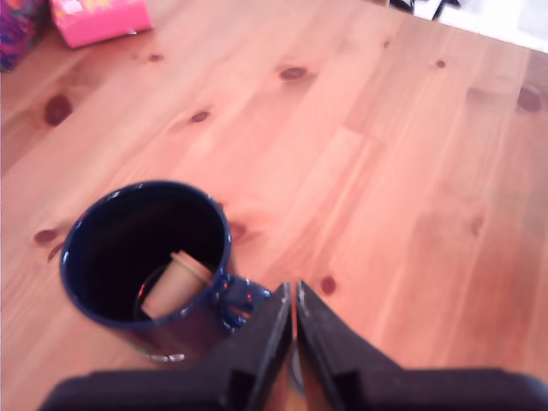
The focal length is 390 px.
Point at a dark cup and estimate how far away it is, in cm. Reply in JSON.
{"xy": [121, 243], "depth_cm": 23.0}
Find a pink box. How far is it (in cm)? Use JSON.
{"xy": [86, 21], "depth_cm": 39.8}
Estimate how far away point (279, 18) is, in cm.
44.7
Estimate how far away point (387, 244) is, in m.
0.30
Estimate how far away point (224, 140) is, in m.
0.35
